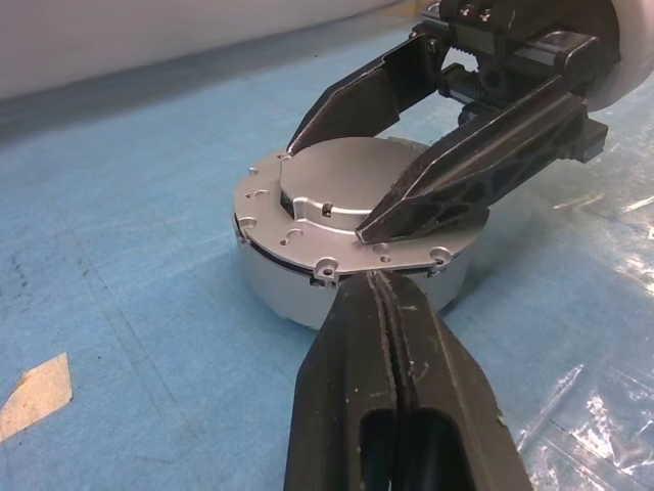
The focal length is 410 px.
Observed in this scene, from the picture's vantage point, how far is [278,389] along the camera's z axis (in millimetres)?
133

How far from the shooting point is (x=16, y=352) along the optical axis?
15.3 cm

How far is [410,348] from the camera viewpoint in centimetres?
6.7

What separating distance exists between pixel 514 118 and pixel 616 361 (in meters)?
0.090

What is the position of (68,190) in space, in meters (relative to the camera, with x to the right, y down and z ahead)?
(-0.168, -0.038, 0.257)

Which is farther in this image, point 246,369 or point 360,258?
point 246,369

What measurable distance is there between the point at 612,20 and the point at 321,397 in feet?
0.483

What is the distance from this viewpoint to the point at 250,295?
0.168 meters

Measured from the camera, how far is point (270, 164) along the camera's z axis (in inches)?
6.33

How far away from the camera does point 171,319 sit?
161mm

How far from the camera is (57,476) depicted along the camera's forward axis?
0.116 meters

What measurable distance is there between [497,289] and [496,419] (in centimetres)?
11.3

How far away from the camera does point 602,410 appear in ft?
0.398

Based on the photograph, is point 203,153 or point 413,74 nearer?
point 413,74

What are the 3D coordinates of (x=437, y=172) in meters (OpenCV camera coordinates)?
(0.031, -0.021, 0.112)

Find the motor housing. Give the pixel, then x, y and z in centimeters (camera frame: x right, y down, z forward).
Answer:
(297, 298), at (-1.0, 1.6, 12.7)

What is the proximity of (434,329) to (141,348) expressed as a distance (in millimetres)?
123

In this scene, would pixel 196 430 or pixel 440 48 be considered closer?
pixel 196 430
